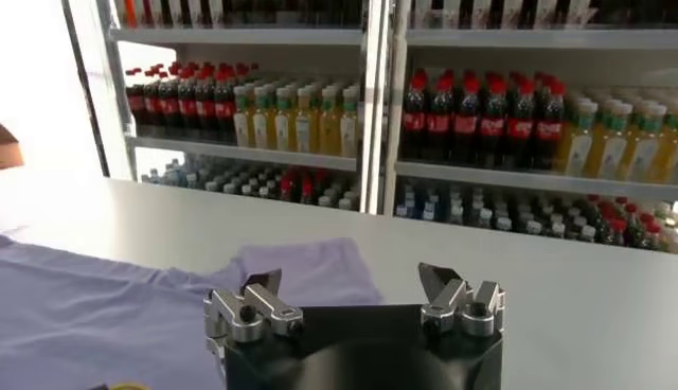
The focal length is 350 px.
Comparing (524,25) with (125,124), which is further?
(125,124)

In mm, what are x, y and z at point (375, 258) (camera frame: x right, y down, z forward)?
(40, 75, 426)

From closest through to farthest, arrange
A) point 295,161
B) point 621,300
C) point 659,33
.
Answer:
point 621,300
point 659,33
point 295,161

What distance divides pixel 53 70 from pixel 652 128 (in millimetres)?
2769

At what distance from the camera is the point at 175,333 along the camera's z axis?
0.31 meters

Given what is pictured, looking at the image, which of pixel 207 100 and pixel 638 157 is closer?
pixel 638 157

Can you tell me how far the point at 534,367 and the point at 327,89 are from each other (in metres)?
0.91

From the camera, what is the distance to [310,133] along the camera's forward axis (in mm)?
1092

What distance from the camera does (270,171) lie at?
53.93 inches

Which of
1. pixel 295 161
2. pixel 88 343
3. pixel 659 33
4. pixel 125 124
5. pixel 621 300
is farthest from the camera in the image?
pixel 125 124

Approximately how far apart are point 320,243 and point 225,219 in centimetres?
16.1

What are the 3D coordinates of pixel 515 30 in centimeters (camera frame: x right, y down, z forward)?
(42.6, -41.1, 85.0)

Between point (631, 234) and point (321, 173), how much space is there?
37.22 inches

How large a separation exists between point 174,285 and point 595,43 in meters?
1.01

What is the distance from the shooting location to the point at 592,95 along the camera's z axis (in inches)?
38.18

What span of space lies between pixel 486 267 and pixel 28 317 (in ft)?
1.58

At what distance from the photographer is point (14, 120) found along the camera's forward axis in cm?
222.1

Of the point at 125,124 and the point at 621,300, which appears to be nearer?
the point at 621,300

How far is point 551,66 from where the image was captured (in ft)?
3.72

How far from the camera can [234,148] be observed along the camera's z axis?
115.6 cm

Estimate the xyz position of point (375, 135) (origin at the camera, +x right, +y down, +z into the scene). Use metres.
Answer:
(0.086, -0.163, 0.923)

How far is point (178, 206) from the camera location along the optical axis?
0.55 metres

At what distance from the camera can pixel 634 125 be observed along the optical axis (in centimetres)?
85.5
